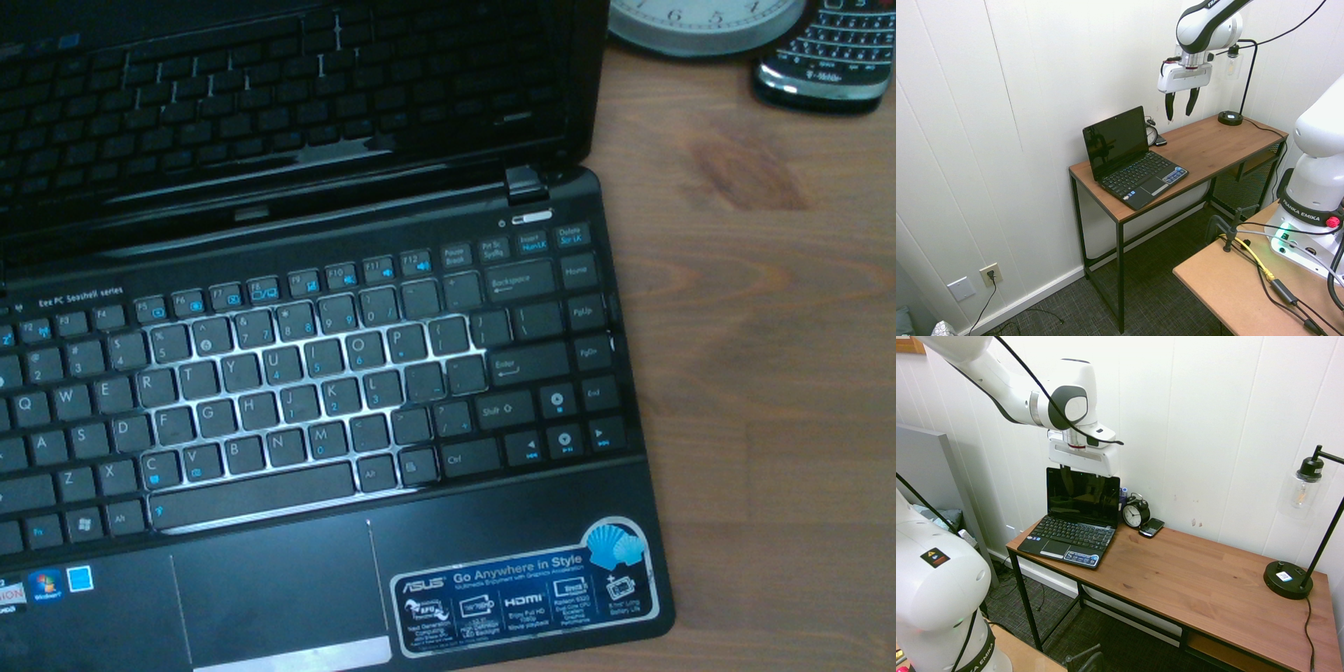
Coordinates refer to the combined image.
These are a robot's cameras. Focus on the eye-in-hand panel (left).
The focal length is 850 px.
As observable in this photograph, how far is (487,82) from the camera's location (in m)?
0.397

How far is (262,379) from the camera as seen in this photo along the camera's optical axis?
0.382 metres

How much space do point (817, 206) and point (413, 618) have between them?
0.883 ft

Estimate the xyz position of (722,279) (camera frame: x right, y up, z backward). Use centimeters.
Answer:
(13.1, 2.3, -40.8)

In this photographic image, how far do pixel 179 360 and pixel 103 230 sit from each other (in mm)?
70

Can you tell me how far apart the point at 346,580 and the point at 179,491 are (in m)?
0.084

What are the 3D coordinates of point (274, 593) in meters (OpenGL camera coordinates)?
(-0.076, -0.116, -0.374)

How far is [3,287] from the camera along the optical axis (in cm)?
39.2

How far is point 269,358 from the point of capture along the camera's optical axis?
38.3cm

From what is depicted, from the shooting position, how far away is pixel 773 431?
0.397 metres

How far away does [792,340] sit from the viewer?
403 millimetres

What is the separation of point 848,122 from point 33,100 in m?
0.396

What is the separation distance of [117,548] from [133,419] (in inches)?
2.23

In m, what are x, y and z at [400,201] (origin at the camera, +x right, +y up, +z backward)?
(-0.023, 0.058, -0.392)

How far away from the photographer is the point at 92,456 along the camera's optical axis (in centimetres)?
38.0

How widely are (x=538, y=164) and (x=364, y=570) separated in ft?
0.653

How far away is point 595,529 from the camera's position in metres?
0.371

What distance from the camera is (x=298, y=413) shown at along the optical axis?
38.0 cm
